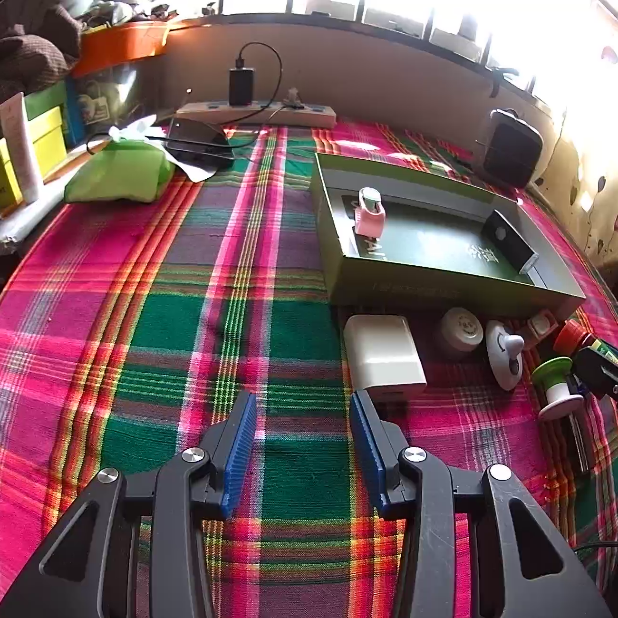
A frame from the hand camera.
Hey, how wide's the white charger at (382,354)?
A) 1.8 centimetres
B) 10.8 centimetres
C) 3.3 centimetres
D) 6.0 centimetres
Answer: C) 3.3 centimetres
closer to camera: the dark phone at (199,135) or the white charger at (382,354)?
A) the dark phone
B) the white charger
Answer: B) the white charger
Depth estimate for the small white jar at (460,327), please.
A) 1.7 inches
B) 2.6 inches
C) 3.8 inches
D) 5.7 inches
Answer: D) 5.7 inches
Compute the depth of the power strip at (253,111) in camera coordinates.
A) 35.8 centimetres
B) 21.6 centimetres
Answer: A) 35.8 centimetres
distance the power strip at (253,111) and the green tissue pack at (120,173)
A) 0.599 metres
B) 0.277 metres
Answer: B) 0.277 metres
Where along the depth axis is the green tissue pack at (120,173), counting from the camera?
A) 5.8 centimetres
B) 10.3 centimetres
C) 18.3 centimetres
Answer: C) 18.3 centimetres
